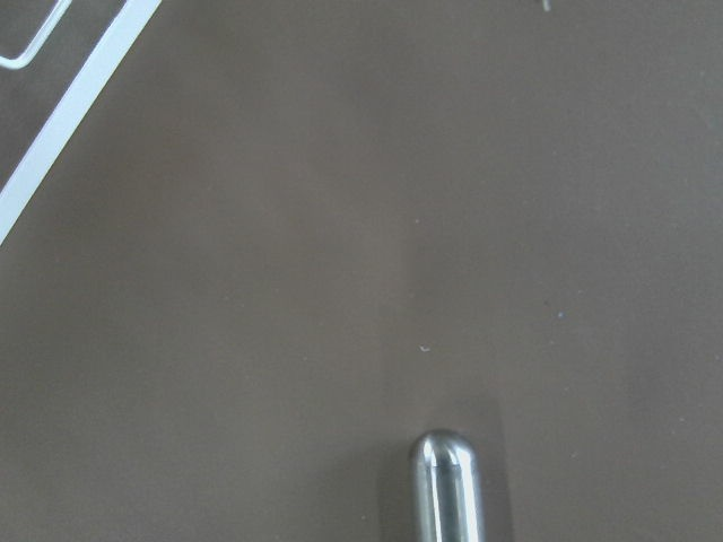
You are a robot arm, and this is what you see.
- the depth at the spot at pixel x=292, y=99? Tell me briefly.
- About 19.9 cm from the camera.
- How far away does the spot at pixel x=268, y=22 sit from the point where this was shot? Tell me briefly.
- It's roughly 20.0 cm from the lens.
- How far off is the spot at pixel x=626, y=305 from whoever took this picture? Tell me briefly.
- 18.9 cm, roughly.
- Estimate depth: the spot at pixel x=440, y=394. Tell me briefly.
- Its depth is about 19.3 cm.
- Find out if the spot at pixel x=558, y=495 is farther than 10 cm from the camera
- yes
